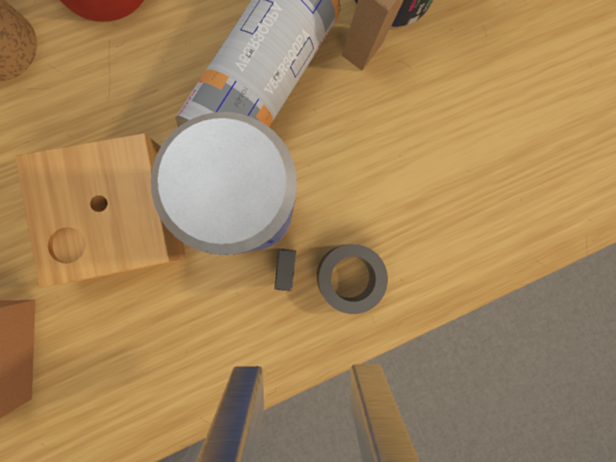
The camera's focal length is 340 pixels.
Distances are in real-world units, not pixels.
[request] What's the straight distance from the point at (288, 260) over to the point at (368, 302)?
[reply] approximately 3 inches
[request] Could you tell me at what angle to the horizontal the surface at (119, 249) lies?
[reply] approximately 0°
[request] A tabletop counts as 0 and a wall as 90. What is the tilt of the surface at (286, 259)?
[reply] approximately 0°
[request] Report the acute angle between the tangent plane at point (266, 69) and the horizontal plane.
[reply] approximately 28°
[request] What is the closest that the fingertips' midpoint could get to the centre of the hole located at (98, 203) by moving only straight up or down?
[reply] approximately 6 inches
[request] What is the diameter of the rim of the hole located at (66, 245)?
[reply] approximately 1 inch
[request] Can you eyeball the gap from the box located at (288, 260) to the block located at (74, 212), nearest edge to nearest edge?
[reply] approximately 3 inches
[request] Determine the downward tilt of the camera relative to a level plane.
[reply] approximately 86°
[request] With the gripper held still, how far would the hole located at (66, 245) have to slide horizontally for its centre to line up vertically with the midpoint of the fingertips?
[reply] approximately 6 inches
